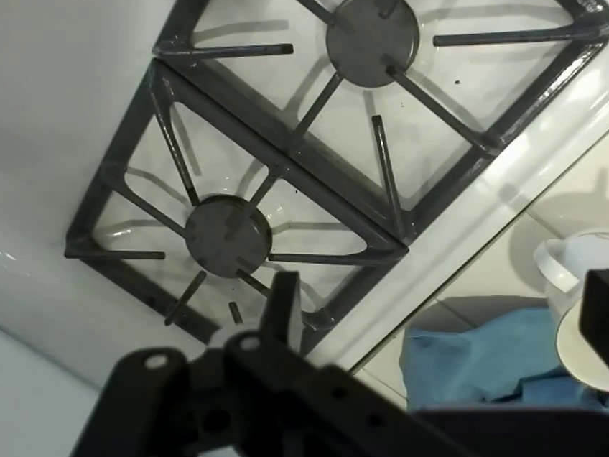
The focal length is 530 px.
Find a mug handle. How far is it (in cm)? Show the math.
Position in the image: (557, 274)
Edges: (543, 241), (566, 292)
Apparent size = √((566 − 543)² + (292 − 241)²) = 56 px
True size ≈ 3.6 cm
Distance from the camera = focal length × true size / apparent size = 530 × 3.6 / 56 = 34.1 cm
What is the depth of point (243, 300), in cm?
50.9
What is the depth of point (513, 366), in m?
0.455
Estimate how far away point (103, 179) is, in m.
0.467
